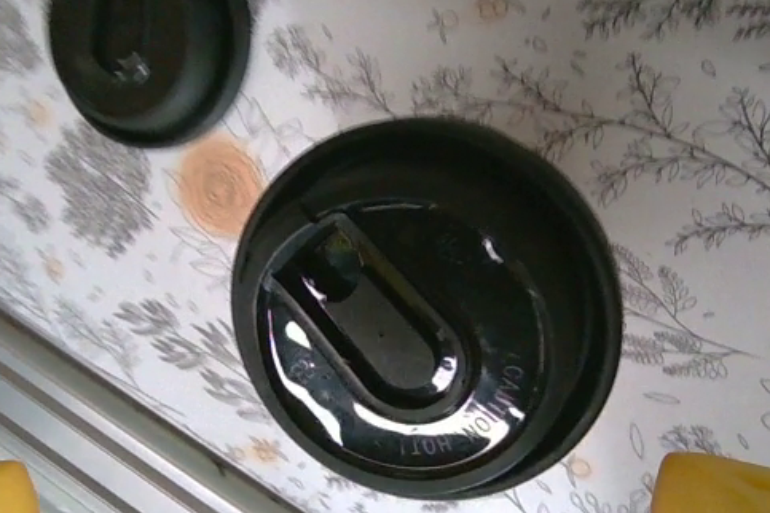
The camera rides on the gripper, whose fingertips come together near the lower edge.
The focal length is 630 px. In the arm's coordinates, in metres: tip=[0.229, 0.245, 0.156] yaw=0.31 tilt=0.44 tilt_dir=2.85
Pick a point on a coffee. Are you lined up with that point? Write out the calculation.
Coffee: at (426, 324)
Spot straight below the gripper: (408, 391)
Error right in the picture ≈ 0.004 m
Error up in the picture ≈ 0.015 m
Picture right, in the arm's axes = (cos(yaw), sin(yaw)) = (cos(0.31), sin(0.31)) = (0.952, 0.305)
Picture up, in the arm's axes = (-sin(yaw), cos(yaw)) = (-0.305, 0.952)
Move = error right * picture right + error up * picture up = 0.004 * (0.952, 0.305) + 0.015 * (-0.305, 0.952) = (-0.001, 0.015) m
Goal = tip + move = (0.229, 0.245) + (-0.001, 0.015) = (0.228, 0.260) m
Length of the move = sqrt((-0.001)^2 + 0.015^2) = 0.015 m
Lined up (within 0.02 m)? 0.015 < 0.02, so yes
